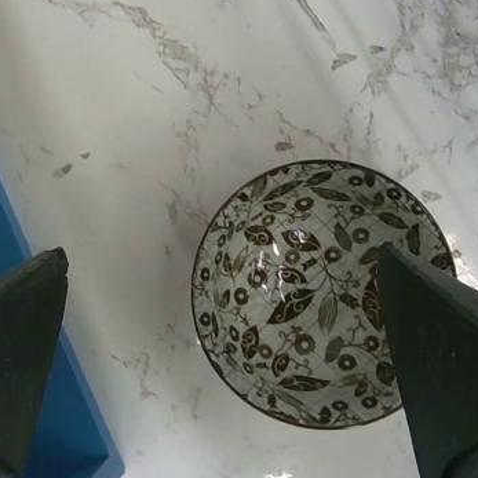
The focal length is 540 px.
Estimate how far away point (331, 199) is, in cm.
27.1
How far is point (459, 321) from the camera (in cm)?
9.6
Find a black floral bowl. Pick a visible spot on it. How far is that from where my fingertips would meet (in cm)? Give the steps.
Where the fingertips would meet: pixel (220, 260), depth ≈ 14.9 cm
Black floral bowl: pixel (284, 294), depth ≈ 28.4 cm
Ahead = object depth - fingertip depth = 28.4 - 14.9 = 13.5 cm
Right of the fingertips ≈ 3.2 cm
Down from the fingertips ≈ 3.4 cm
Straight-line distance = √(ahead² + right² + down²) = √(13.5² + 3.2² + 3.4²) = 14.3 cm
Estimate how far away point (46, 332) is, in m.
0.131
